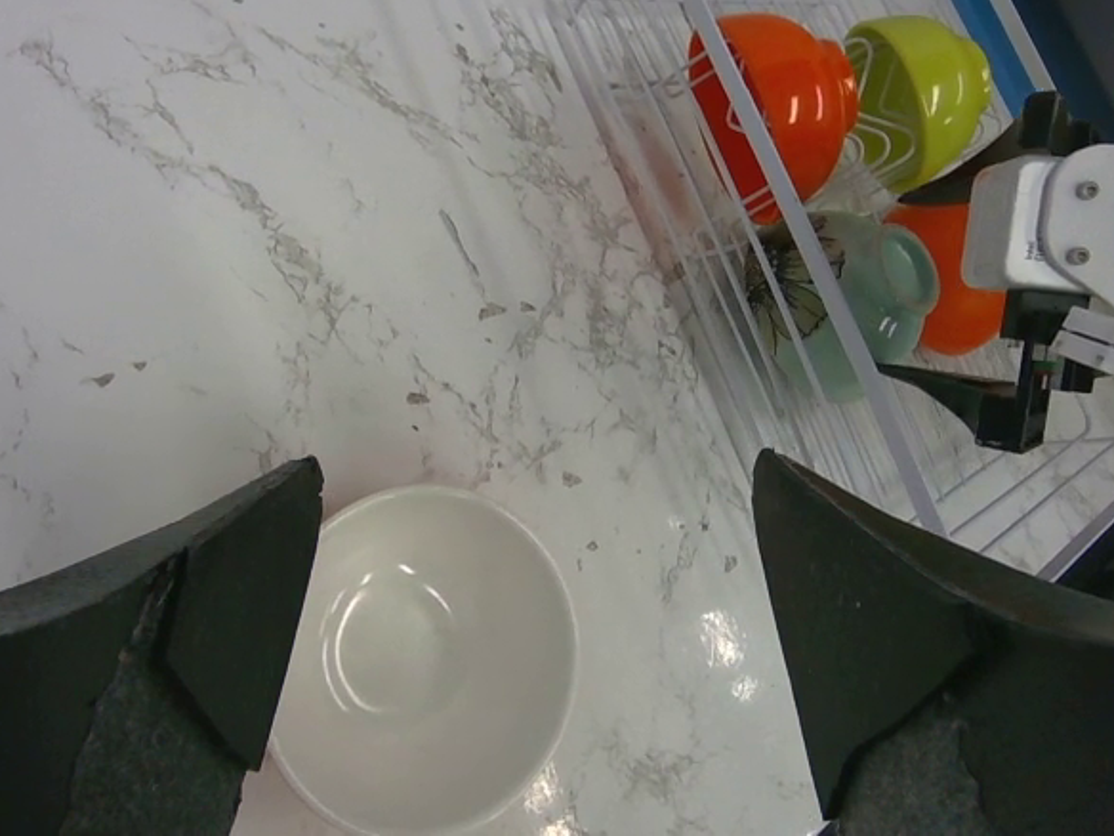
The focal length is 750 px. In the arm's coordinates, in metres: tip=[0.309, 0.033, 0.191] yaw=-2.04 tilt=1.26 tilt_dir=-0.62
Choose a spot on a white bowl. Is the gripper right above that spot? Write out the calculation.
White bowl: at (424, 707)
Where the gripper would land: (360, 561)
Error right in the picture ≈ 0.035 m
Error up in the picture ≈ -0.054 m
Picture right, in the arm's axes = (cos(yaw), sin(yaw)) = (cos(-2.04), sin(-2.04)) = (-0.452, -0.892)
Picture up, in the arm's axes = (-sin(yaw), cos(yaw)) = (0.892, -0.452)
Move = error right × picture right + error up × picture up = 0.035 × (-0.452, -0.892) + (-0.054) × (0.892, -0.452) = (-0.064, -0.007) m
Target = tip + move = (0.309, 0.033) + (-0.064, -0.007) = (0.245, 0.026) m
Distance to move = √((-0.064)² + (-0.007)²) = 0.064 m
Lined up (within 0.02 m)? 0.064 ≥ 0.02, so no
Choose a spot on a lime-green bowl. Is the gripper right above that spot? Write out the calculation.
Lime-green bowl: at (924, 77)
Where the gripper would land: (360, 561)
Error right in the picture ≈ 0.285 m
Error up in the picture ≈ 0.279 m
Picture right, in the arm's axes = (cos(yaw), sin(yaw)) = (cos(-2.04), sin(-2.04)) = (-0.452, -0.892)
Picture up, in the arm's axes = (-sin(yaw), cos(yaw)) = (0.892, -0.452)
Move = error right × picture right + error up × picture up = 0.285 × (-0.452, -0.892) + 0.279 × (0.892, -0.452) = (0.120, -0.380) m
Target = tip + move = (0.309, 0.033) + (0.120, -0.380) = (0.429, -0.347) m
Distance to move = √(0.120² + (-0.380)²) = 0.398 m
Lined up (within 0.02 m)? 0.398 ≥ 0.02, so no
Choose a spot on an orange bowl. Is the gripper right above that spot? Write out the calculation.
Orange bowl: at (966, 319)
Where the gripper would land: (360, 561)
Error right in the picture ≈ 0.377 m
Error up in the picture ≈ 0.171 m
Picture right, in the arm's axes = (cos(yaw), sin(yaw)) = (cos(-2.04), sin(-2.04)) = (-0.452, -0.892)
Picture up, in the arm's axes = (-sin(yaw), cos(yaw)) = (0.892, -0.452)
Move = error right × picture right + error up × picture up = 0.377 × (-0.452, -0.892) + 0.171 × (0.892, -0.452) = (-0.018, -0.414) m
Target = tip + move = (0.309, 0.033) + (-0.018, -0.414) = (0.291, -0.381) m
Distance to move = √((-0.018)² + (-0.414)²) = 0.414 m
Lined up (within 0.02 m)? 0.414 ≥ 0.02, so no
